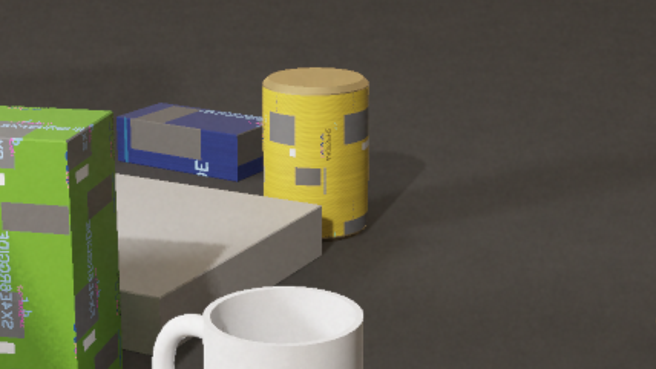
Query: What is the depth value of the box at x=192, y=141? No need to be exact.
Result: About 44 in.
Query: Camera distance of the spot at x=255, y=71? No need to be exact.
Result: About 60 in.
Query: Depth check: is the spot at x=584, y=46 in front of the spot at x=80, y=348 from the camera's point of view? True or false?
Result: False.
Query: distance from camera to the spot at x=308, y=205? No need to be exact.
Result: About 36 in.
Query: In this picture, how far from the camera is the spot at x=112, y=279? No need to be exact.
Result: About 26 in.
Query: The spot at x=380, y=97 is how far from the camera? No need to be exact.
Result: About 55 in.
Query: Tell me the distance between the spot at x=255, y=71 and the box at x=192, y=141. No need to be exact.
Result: About 17 in.
